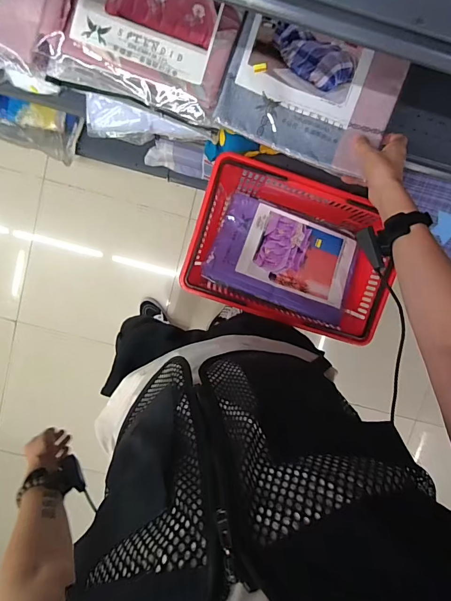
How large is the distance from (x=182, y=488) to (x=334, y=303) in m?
0.742

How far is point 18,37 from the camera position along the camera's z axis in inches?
22.78

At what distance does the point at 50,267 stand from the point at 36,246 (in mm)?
102

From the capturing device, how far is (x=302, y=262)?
3.241ft

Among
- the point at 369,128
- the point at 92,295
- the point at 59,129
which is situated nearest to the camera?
the point at 369,128

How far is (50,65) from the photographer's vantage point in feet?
1.959

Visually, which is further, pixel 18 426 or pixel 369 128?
pixel 18 426

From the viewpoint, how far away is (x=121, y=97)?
606 millimetres

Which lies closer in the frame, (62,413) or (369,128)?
(369,128)

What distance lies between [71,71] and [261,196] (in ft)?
1.771

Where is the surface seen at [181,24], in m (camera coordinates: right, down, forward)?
(-0.069, -0.428, 0.574)

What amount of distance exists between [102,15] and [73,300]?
124.7 centimetres

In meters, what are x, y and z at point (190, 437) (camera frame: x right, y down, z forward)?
(-0.033, 0.130, 0.351)

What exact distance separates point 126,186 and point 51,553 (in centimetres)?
131.8

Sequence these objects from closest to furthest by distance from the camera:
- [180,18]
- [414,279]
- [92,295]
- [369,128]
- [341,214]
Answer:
[414,279] < [180,18] < [369,128] < [341,214] < [92,295]

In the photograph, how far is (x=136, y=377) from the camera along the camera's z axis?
1.967ft

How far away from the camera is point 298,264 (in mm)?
984

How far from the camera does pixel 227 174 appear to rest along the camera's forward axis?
0.947 m

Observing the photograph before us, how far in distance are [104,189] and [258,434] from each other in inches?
57.48

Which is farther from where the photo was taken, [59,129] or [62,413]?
[62,413]

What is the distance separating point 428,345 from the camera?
0.466 metres

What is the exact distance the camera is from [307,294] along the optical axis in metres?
0.944

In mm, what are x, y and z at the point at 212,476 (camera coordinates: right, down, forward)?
(-10, 140, 294)
